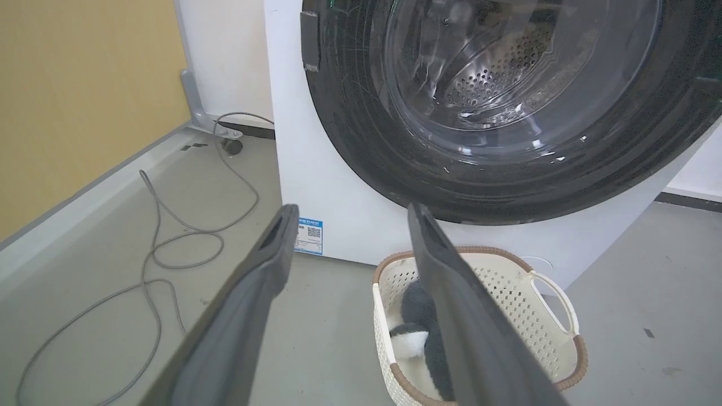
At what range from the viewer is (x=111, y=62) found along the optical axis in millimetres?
670

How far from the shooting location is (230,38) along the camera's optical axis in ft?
2.874

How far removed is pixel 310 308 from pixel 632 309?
2.452ft

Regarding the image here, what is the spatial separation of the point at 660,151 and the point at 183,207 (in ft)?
3.207

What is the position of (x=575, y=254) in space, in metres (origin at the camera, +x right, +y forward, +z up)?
(0.407, 0.508, -0.111)

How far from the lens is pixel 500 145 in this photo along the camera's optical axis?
42.8cm

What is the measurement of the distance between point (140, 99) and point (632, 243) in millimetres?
1502

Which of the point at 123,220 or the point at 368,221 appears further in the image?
the point at 123,220

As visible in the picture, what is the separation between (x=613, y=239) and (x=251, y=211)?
0.808 meters

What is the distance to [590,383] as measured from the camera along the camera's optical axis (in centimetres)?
48.8

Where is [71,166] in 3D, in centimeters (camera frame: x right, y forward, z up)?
(-69.3, 63.1, 7.3)

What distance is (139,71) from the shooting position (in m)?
0.751

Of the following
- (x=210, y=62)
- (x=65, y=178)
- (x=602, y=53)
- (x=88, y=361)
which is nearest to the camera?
(x=602, y=53)

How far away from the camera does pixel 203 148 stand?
1.008 metres

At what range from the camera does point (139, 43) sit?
2.400 ft

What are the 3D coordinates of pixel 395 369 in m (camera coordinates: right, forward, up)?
(0.045, 0.346, -0.220)

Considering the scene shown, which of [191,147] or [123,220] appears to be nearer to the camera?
[123,220]

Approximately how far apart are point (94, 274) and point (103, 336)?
6.64 inches

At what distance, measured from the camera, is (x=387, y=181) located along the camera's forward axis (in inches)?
16.80

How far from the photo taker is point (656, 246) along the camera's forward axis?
2.567ft

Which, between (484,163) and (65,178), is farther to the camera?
(65,178)

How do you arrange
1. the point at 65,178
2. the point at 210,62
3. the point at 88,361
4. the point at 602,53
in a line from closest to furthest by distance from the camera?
the point at 602,53, the point at 88,361, the point at 65,178, the point at 210,62

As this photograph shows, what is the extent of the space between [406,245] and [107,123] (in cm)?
82.0
